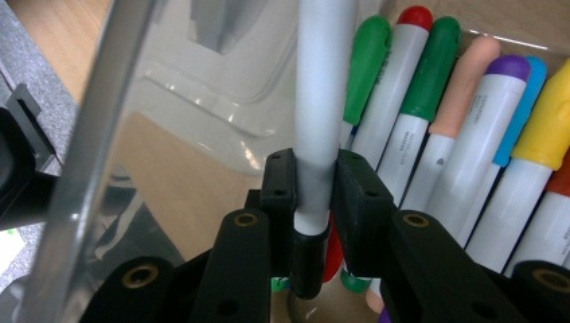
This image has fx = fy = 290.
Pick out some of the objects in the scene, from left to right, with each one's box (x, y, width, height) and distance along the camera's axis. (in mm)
green marker: [340, 16, 51, 132], 124 mm
green marker: [340, 268, 31, 25], 144 mm
green marker: [378, 17, 83, 189], 132 mm
blue marker: [457, 57, 90, 189], 120 mm
yellow marker: [512, 59, 58, 112], 118 mm

